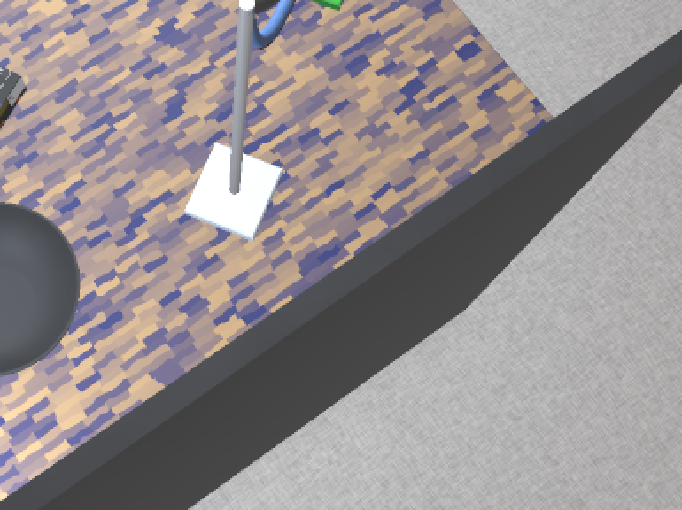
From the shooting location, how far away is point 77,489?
0.821 metres

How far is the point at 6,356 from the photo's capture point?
1.145 metres

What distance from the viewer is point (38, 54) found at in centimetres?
125.6

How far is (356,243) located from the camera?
123.8 cm

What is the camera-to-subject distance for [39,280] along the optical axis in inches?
46.47

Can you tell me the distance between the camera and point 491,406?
1952 millimetres

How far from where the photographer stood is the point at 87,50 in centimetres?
126.4

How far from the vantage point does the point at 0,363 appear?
1.134 meters
